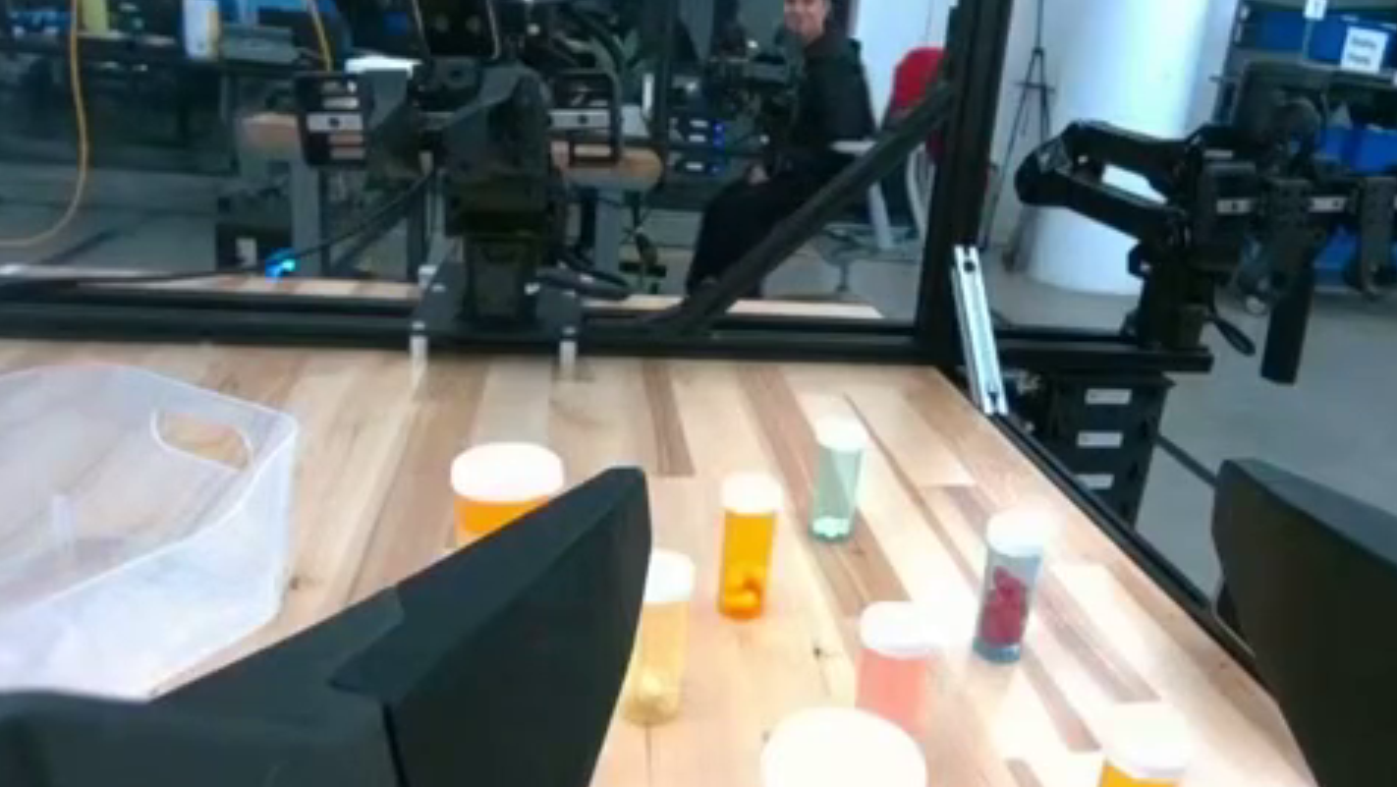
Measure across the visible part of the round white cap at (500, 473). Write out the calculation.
Physical span: about 4.6 cm
Edge pixels: (452, 473), (561, 473)
Apparent span = 561 - 452 = 109 px
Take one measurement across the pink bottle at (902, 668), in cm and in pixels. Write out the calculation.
Physical span: about 2.5 cm
Edge pixels: (859, 666), (929, 670)
Apparent span = sqrt((929 - 859)^2 + (670 - 666)^2) = 70 px
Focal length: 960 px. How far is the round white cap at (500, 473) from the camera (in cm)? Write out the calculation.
Distance from the camera = focal length * physical span / apparent span = 960 * 4.6 / 109 = 40.5 cm
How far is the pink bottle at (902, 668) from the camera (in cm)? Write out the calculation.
Distance from the camera = focal length * physical span / apparent span = 960 * 2.5 / 70 = 34.3 cm
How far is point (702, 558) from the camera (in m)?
0.487
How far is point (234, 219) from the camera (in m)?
2.540
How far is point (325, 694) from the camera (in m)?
0.058
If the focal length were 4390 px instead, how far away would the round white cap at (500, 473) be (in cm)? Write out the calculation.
Distance from the camera = focal length * physical span / apparent span = 4390 * 4.6 / 109 = 185.3 cm
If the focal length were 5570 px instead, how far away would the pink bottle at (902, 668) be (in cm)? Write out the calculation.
Distance from the camera = focal length * physical span / apparent span = 5570 * 2.5 / 70 = 198.9 cm
